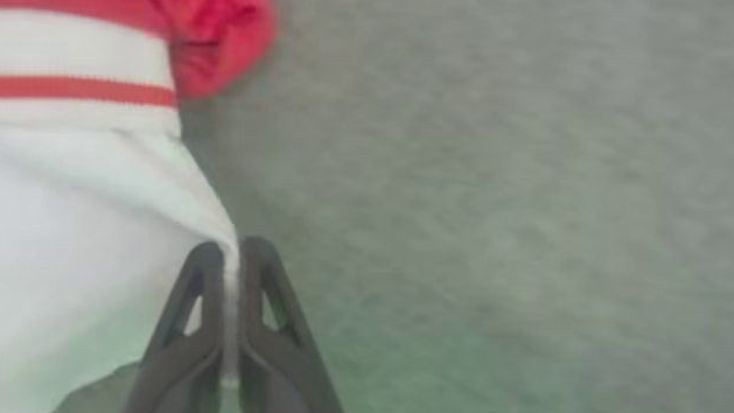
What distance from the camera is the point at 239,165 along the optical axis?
0.124 meters

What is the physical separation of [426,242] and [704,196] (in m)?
0.063

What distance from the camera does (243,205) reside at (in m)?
0.123

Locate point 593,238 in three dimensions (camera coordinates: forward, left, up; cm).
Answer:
(14.0, -4.7, -0.6)

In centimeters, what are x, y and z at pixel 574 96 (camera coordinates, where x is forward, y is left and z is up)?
(14.2, -4.5, 2.5)

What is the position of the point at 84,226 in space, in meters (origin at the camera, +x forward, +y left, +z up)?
(0.101, 0.052, -0.004)

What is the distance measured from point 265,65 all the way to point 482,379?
81mm

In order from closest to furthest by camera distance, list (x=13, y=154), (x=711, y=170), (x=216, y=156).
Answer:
(x=13, y=154), (x=216, y=156), (x=711, y=170)

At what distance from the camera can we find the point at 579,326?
0.137 meters

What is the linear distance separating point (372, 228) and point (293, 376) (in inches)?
2.33

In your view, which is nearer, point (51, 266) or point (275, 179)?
point (51, 266)

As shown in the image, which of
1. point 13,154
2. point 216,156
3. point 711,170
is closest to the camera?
point 13,154

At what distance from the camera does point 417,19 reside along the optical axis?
0.135 m

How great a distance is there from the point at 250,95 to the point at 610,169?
0.081 m

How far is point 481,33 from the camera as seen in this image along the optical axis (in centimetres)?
13.8

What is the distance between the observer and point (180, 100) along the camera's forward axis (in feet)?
0.398

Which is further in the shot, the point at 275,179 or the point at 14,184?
the point at 275,179

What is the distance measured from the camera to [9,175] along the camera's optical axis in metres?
0.099

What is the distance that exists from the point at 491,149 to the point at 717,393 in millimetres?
69

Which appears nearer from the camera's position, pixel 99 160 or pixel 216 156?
pixel 99 160

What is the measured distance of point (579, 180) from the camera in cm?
14.0

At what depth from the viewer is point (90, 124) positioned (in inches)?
3.91
